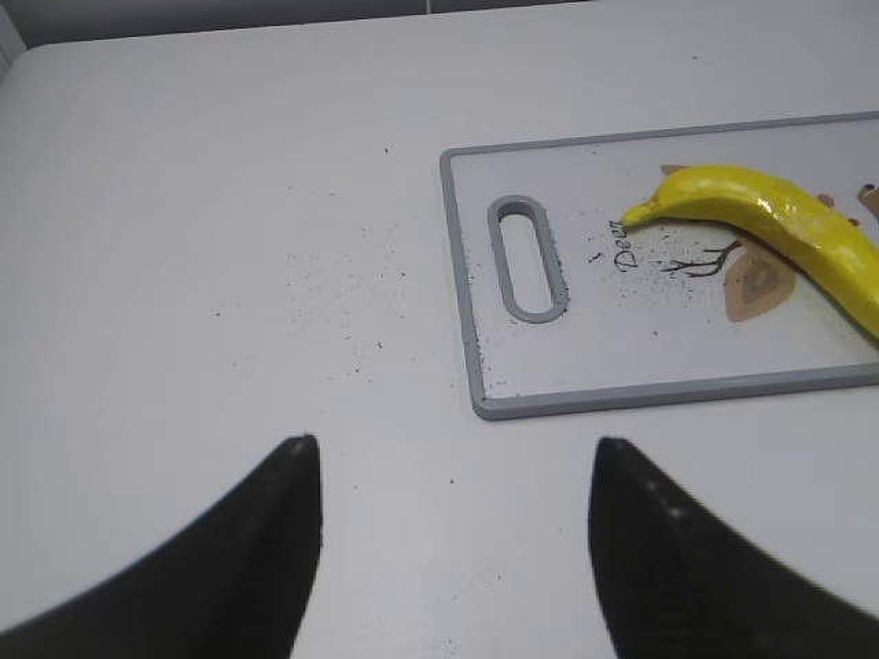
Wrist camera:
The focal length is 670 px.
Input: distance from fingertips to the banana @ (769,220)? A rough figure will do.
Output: Estimated at 37 centimetres.
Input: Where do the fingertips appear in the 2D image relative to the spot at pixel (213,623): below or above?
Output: The fingertips appear above the spot at pixel (213,623) in the 2D image.
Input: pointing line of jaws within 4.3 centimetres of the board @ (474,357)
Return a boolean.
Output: false
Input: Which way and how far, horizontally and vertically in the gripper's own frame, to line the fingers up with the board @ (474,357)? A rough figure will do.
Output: Move the gripper 1 centimetre right and 9 centimetres down.
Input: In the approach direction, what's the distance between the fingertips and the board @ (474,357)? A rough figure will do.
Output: Approximately 26 centimetres.
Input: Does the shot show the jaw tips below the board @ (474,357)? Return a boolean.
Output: True.
